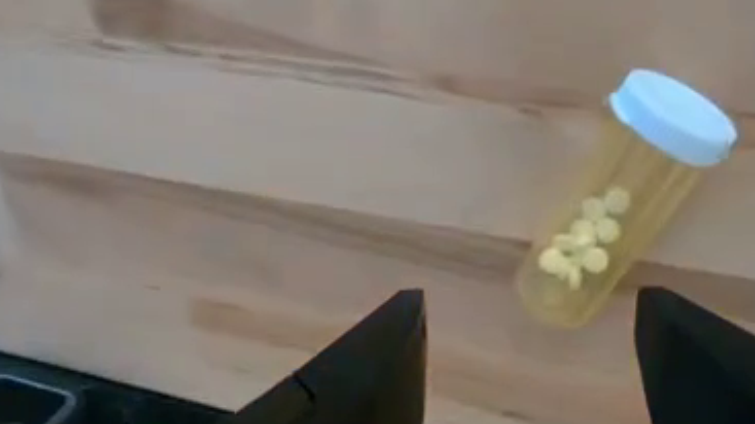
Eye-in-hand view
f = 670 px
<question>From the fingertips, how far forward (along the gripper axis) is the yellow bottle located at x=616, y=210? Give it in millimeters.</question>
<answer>The yellow bottle located at x=616, y=210: 63 mm.</answer>
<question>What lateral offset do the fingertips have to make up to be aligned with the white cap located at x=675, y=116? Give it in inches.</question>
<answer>My estimate is 1.2 in to the right.</answer>
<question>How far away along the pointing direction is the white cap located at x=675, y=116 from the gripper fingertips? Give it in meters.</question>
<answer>0.042 m in the pointing direction.</answer>
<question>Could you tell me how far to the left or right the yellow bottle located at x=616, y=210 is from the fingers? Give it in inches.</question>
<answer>My estimate is 1.0 in to the right.</answer>
